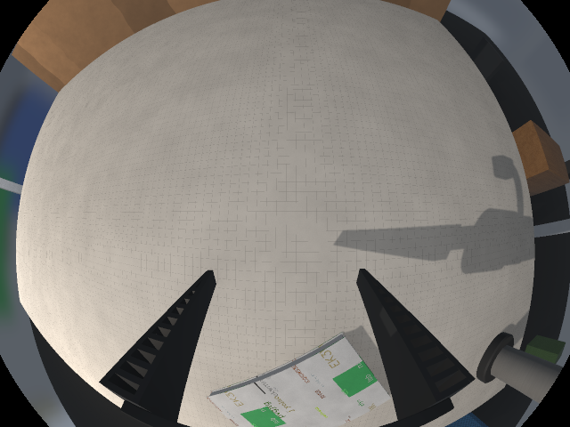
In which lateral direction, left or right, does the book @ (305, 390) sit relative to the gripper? right
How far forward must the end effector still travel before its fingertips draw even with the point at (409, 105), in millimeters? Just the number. 145
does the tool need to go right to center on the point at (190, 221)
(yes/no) No.
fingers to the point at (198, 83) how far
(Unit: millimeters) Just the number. 289
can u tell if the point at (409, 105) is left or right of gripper right
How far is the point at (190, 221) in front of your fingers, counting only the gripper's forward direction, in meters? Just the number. 0.080
